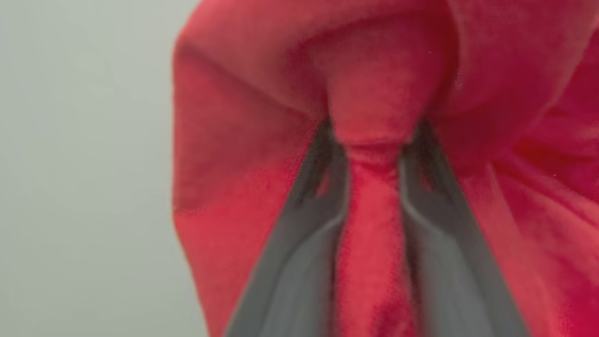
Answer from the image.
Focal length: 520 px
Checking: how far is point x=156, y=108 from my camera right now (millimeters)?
597 mm.
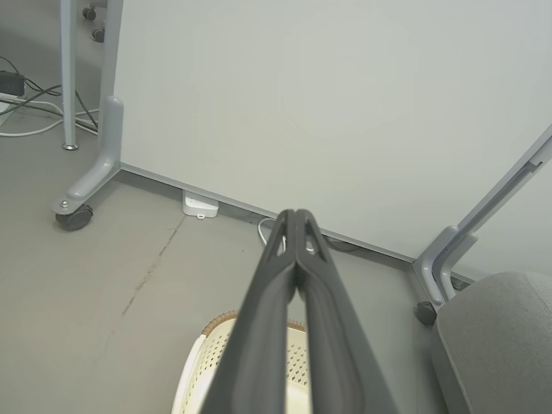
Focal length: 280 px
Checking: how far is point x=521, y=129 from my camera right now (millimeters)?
610 mm.
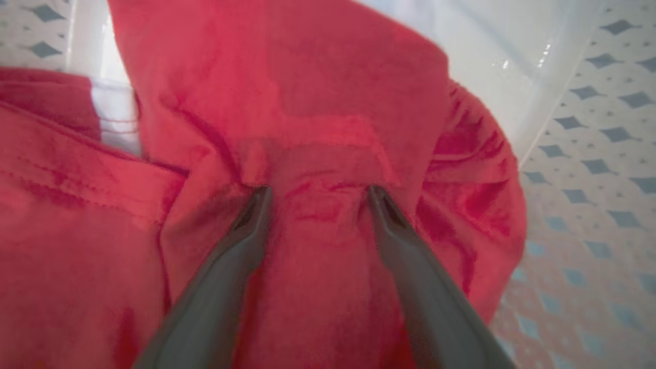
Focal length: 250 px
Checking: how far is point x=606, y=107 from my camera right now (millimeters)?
123 mm.
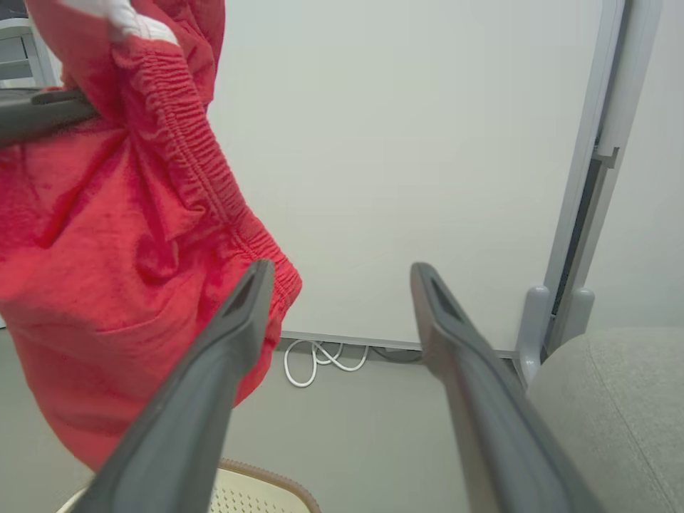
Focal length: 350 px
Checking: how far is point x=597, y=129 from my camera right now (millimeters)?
541 mm.
